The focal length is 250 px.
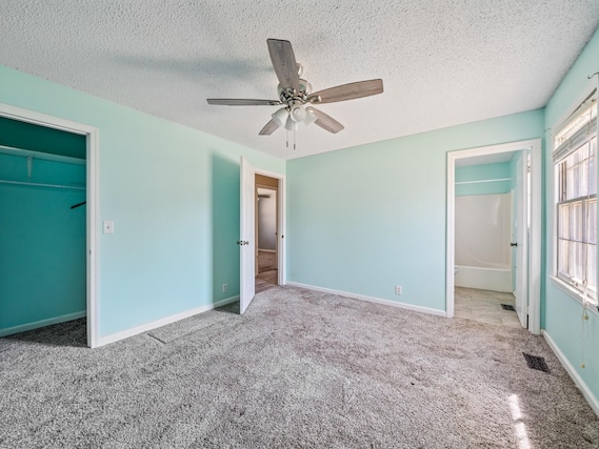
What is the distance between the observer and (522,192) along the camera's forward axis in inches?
109

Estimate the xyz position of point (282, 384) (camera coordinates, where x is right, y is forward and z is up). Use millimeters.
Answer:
(-120, 1810, -1149)

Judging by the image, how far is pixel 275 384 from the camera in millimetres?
1810

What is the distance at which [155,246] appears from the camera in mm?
2797

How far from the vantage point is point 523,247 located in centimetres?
269

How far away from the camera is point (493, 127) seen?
283 centimetres

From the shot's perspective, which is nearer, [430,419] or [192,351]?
[430,419]

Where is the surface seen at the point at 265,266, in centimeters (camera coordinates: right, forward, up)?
(-87, 650, -109)

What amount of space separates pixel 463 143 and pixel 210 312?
376 cm

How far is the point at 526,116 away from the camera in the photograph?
266 cm

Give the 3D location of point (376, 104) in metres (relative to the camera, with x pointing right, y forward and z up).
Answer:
(0.76, 2.48, 1.18)

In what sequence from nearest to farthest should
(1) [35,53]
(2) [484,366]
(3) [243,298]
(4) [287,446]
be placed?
(4) [287,446] → (1) [35,53] → (2) [484,366] → (3) [243,298]

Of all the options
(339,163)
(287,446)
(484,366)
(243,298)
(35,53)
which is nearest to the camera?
(287,446)

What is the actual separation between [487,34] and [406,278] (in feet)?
8.70

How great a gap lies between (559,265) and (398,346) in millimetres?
1623

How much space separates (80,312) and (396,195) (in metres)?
4.32

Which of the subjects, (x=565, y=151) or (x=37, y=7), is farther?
(x=565, y=151)

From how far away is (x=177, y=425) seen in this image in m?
1.45

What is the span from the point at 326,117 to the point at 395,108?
924 millimetres

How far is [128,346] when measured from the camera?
235 cm

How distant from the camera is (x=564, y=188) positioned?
2.22 m

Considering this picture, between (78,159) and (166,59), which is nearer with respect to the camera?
(166,59)

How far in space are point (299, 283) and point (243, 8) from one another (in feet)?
12.6
